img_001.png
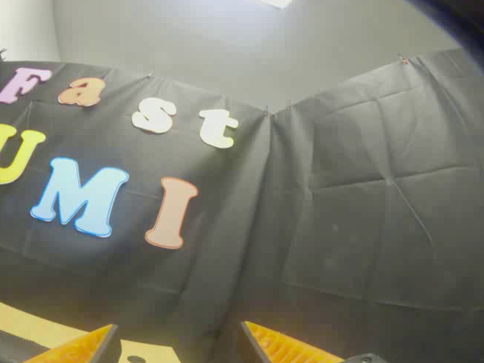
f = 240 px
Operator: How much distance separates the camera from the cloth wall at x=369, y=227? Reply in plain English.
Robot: Approximately 679 millimeters.
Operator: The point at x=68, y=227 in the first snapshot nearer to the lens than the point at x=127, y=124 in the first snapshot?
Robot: Yes
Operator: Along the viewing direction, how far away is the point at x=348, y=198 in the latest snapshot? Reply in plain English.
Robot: Its depth is about 799 millimeters.
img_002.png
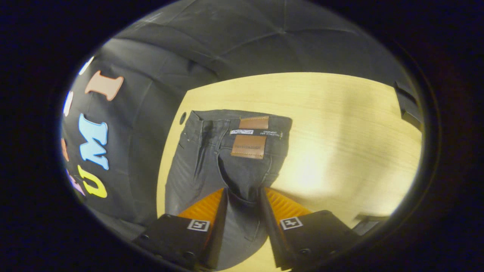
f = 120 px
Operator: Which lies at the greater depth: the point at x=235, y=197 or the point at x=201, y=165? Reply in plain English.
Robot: My answer is the point at x=201, y=165.
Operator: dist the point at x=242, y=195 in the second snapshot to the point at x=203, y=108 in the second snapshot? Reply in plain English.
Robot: I'd say 305 millimeters.
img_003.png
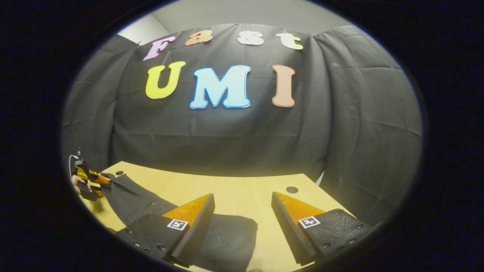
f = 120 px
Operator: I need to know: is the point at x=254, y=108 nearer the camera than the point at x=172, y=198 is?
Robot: No
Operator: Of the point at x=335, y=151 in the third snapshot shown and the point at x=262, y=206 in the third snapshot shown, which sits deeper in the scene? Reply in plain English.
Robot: the point at x=335, y=151 in the third snapshot shown
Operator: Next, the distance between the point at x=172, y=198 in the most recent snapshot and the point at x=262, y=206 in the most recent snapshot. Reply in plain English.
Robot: It's about 313 millimeters.
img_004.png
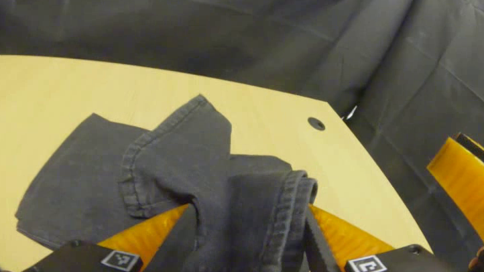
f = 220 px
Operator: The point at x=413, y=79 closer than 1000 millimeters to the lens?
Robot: Yes
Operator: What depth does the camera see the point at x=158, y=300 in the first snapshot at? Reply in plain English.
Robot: Around 797 millimeters.
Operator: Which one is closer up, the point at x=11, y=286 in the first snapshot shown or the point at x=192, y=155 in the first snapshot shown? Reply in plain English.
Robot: The nearer one is the point at x=11, y=286 in the first snapshot shown.
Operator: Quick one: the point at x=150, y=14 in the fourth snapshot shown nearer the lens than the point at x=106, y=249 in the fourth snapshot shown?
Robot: No
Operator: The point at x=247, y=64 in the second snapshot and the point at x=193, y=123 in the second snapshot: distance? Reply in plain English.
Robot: ~439 millimeters
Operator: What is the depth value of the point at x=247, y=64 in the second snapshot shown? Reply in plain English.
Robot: Depth: 490 millimeters.
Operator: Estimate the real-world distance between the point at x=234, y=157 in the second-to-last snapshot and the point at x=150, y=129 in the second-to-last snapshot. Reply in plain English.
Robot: About 537 millimeters.
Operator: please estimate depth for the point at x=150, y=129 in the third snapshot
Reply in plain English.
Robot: It's roughly 570 millimeters from the lens.
